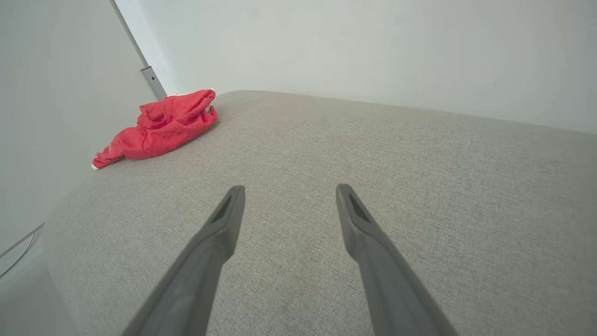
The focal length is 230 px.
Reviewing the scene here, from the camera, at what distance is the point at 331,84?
23.09 inches

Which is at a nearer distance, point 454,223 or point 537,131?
point 454,223

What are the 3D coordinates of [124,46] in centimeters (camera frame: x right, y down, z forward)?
(-64.9, -51.4, 81.8)

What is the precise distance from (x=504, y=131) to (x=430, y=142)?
97 mm

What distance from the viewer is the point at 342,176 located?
25.4 cm

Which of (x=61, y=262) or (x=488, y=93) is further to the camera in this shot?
(x=488, y=93)

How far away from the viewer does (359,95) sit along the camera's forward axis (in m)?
0.563

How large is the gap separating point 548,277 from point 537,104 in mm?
400

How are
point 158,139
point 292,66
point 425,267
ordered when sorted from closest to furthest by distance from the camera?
point 425,267 → point 158,139 → point 292,66

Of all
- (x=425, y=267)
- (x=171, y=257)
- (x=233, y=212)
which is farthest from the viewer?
(x=171, y=257)

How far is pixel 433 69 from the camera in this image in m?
0.442

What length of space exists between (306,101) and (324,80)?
0.653ft

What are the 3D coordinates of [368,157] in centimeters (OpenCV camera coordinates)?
(8.2, -3.2, 26.9)

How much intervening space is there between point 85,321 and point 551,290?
15.51 inches

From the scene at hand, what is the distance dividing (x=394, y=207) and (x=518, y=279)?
3.90 inches

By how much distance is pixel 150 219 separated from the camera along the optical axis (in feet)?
0.912

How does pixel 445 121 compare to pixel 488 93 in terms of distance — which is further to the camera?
pixel 488 93

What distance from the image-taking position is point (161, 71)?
99.4 centimetres

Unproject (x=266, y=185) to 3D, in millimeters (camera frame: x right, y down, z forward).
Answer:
(-38, -1, 269)

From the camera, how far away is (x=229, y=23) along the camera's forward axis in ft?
2.105

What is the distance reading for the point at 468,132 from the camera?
0.282 m

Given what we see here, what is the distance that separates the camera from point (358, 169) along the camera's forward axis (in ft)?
0.843

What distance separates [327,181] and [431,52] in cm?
37.6
